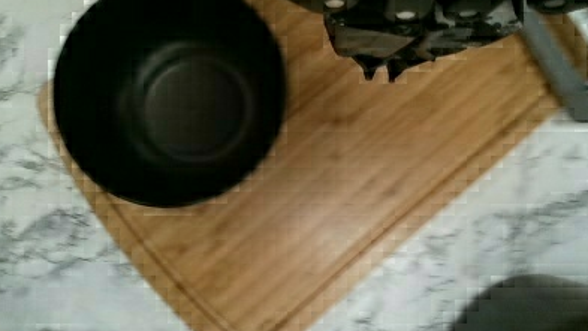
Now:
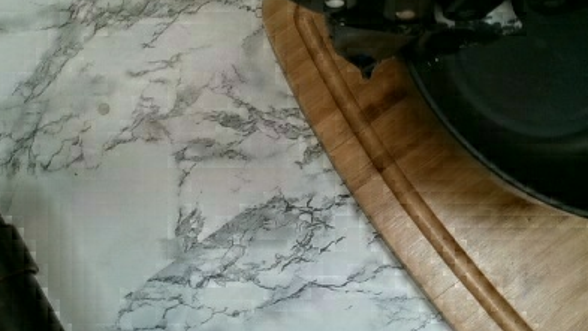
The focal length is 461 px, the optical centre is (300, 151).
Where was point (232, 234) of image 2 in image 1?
[30, 232]
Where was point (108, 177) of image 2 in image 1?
out of view
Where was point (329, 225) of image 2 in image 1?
[86, 223]
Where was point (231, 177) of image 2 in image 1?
[30, 198]
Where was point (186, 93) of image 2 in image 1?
[4, 149]
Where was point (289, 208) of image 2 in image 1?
[63, 215]
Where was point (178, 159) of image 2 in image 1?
[0, 189]
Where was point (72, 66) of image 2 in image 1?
out of view
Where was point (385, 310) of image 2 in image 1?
[116, 270]
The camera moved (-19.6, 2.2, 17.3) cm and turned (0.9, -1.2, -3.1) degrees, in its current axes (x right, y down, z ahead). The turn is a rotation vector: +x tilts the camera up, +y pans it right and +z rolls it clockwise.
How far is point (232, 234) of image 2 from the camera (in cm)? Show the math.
In image 1: (30, 232)
Lens distortion: small
Corrected for the turn = (30, 232) rotated by (-0.9, 1.2, 3.1) degrees = (38, 224)
Shift in x = 38 - 232 = -194 px
Pixels from centre = 38 - 300 = -262 px
Depth = (focal length · move right - pixels from centre · move ahead) / shift = (461 · (-19.6) - (-262) · 17.3) / (-194) = (-9035.6 - (-4532.6)) / (-194) = -4503 / (-194) = 23.2 cm
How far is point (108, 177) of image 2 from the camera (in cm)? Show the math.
In image 1: out of view, so can't triangulate
Estimated depth ≈ 24.5 cm
